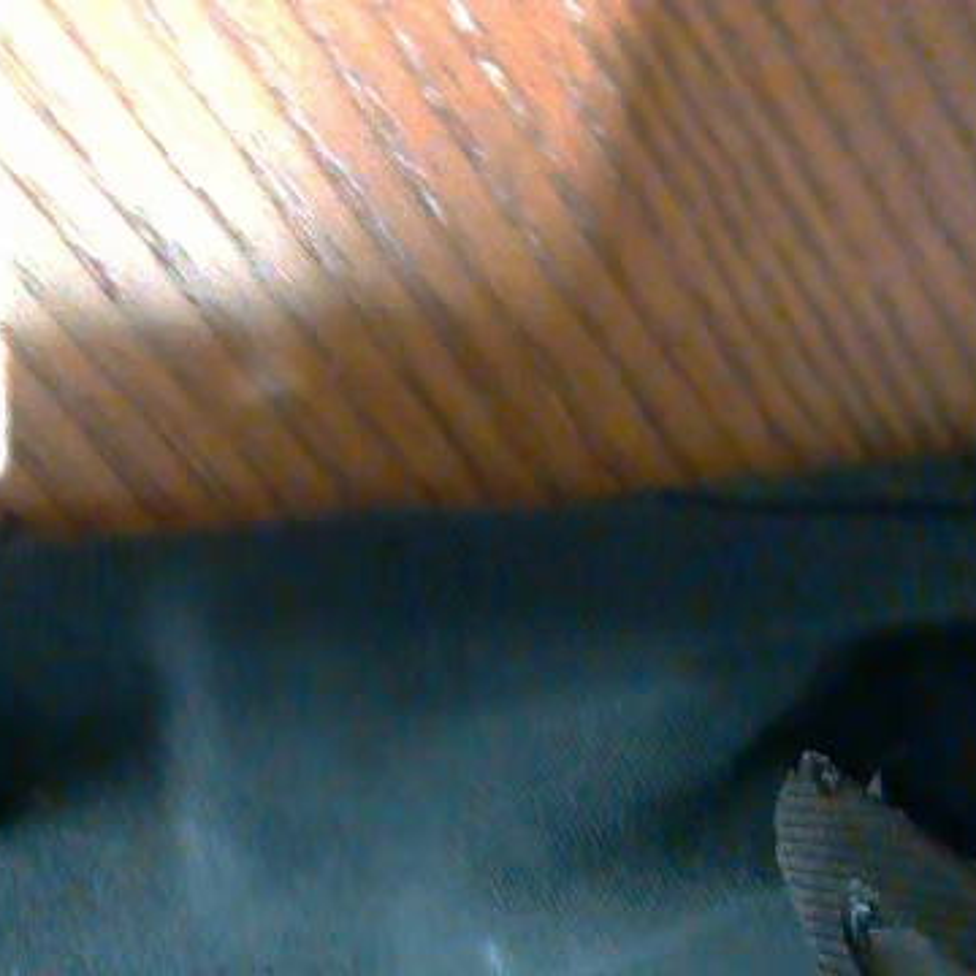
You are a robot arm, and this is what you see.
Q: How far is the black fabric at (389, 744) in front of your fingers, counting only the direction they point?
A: About 0.6 centimetres.
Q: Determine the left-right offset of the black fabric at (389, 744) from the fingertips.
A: Right 0.3 centimetres.
